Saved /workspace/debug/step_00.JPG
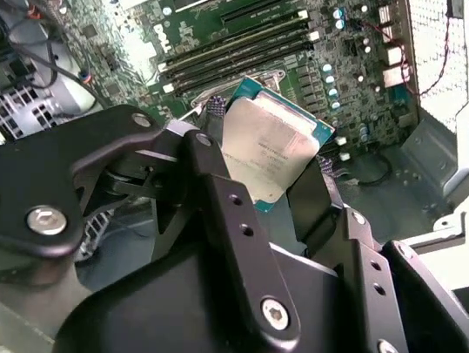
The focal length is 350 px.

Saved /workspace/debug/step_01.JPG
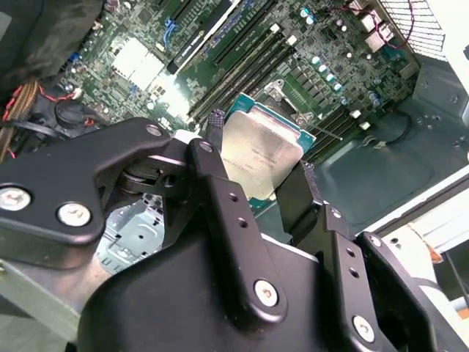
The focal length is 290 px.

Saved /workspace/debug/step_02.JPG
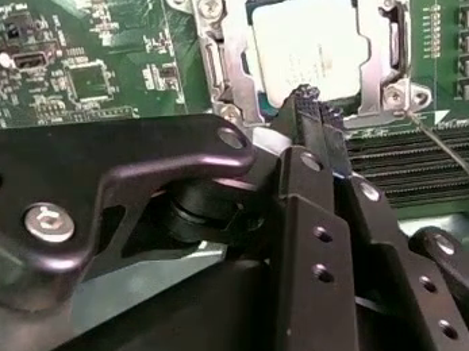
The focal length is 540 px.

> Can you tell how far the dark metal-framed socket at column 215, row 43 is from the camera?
From the viewpoint of this photo, the dark metal-framed socket at column 215, row 43 is 8.4 inches away.
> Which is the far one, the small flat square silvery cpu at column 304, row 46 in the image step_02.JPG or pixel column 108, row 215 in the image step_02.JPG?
Comparing how far the small flat square silvery cpu at column 304, row 46 in the image step_02.JPG and pixel column 108, row 215 in the image step_02.JPG are from the camera, the farther is the small flat square silvery cpu at column 304, row 46 in the image step_02.JPG.
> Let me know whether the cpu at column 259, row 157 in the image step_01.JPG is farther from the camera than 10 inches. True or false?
false
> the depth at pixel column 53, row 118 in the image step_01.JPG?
The z-distance from the camera to pixel column 53, row 118 in the image step_01.JPG is 13.8 inches.
